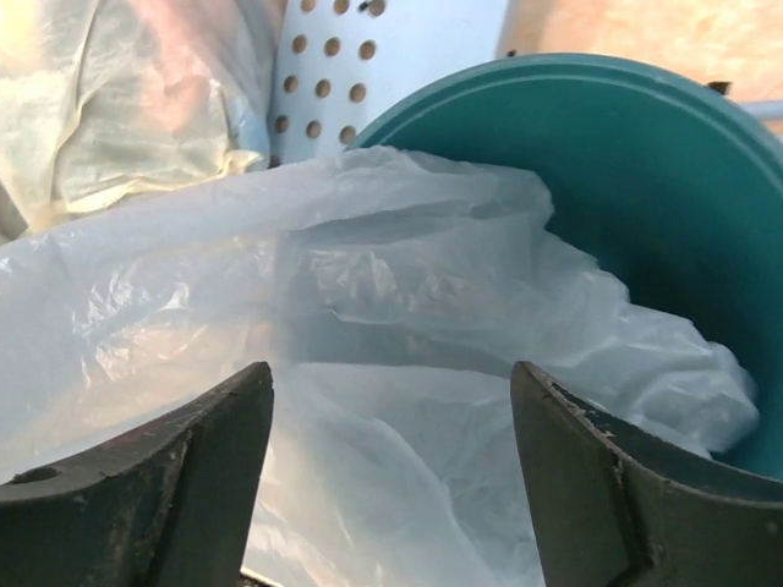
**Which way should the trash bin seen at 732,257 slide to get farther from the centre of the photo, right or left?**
right

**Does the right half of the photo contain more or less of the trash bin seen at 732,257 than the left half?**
more

